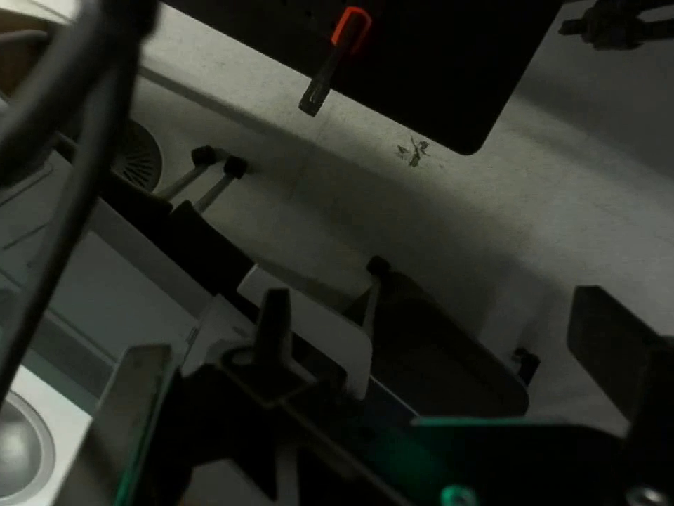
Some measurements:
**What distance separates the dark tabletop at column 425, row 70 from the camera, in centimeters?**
51.5cm

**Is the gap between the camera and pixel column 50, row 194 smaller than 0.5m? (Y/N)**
N

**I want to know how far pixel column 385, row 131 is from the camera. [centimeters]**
127.9cm

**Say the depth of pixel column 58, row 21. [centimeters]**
117.2cm

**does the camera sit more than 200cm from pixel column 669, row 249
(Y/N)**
N

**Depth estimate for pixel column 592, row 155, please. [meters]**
1.311m

